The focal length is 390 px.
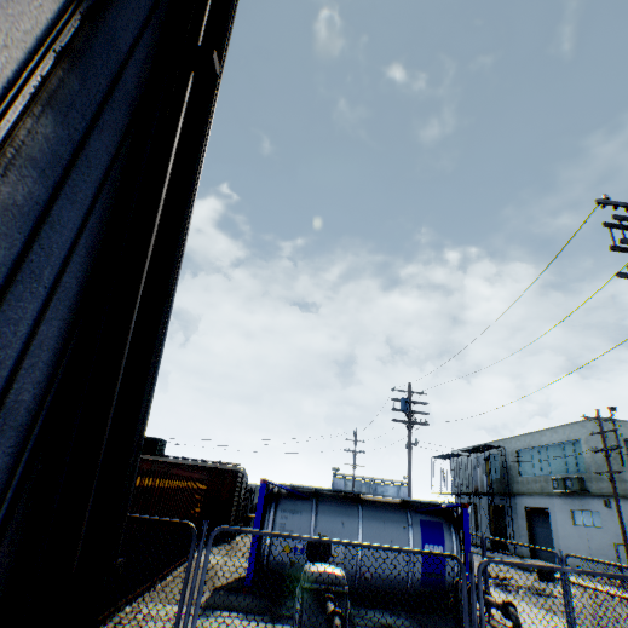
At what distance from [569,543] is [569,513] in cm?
211

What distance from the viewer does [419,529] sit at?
12.7 m

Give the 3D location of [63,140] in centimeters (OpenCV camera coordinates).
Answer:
(-155, -107, 235)

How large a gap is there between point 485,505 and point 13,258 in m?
49.4

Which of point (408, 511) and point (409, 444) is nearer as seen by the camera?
point (408, 511)

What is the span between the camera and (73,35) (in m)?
2.29

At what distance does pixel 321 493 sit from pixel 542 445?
29.0m

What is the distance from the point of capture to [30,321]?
2318 millimetres

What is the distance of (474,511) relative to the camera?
38717 mm

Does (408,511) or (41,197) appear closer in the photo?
(41,197)

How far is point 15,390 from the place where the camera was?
2.28 m

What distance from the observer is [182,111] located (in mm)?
3862

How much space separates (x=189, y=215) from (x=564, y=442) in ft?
120

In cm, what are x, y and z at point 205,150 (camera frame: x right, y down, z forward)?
(-113, -171, 397)

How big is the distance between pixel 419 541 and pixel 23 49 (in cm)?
1439

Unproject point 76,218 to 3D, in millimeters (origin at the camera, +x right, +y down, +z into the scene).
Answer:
(-1612, -654, 2607)

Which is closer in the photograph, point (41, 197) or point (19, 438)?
point (41, 197)

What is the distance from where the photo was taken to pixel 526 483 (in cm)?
3542

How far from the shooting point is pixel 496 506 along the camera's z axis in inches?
1653

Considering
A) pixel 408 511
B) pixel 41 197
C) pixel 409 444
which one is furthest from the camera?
pixel 409 444

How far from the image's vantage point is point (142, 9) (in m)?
3.03

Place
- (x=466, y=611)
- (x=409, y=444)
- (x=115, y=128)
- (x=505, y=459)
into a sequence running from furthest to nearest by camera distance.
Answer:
(x=505, y=459), (x=409, y=444), (x=466, y=611), (x=115, y=128)

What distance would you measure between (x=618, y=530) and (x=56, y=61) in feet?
116
